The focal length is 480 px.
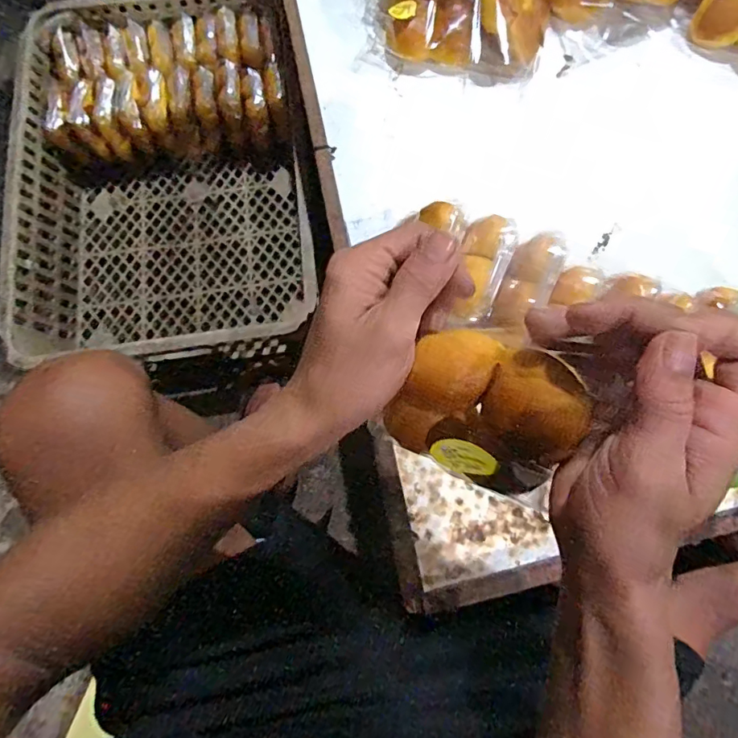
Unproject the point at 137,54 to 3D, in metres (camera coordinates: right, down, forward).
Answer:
(-0.362, -0.503, 0.749)

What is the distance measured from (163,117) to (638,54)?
0.688 metres

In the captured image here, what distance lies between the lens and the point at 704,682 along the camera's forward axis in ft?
2.282

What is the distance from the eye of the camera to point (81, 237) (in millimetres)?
829

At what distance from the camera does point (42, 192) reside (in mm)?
758

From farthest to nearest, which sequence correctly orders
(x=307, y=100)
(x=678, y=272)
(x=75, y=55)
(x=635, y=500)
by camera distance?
(x=75, y=55) > (x=307, y=100) > (x=678, y=272) > (x=635, y=500)

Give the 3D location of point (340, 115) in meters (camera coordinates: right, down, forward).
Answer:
(-0.031, -0.294, 0.530)

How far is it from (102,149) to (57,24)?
19.7 cm

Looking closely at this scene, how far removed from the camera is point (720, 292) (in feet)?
1.267

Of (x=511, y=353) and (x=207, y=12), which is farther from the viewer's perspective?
(x=207, y=12)

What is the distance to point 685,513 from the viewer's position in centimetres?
18.2

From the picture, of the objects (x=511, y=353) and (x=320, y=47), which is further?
(x=320, y=47)

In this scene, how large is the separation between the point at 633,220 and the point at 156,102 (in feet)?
2.342

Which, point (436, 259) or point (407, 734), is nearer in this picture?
point (436, 259)

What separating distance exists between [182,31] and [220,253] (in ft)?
1.187

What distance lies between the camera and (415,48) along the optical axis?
20.25 inches

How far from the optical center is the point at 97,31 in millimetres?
749

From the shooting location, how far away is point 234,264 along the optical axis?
2.688 ft

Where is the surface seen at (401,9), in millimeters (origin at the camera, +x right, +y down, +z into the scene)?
(38, -406, 497)

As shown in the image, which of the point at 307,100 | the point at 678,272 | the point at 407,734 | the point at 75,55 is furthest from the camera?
the point at 75,55

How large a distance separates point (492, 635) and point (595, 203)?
1.438 ft

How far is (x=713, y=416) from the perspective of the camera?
0.589ft

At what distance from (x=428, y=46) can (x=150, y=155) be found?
1.678 feet
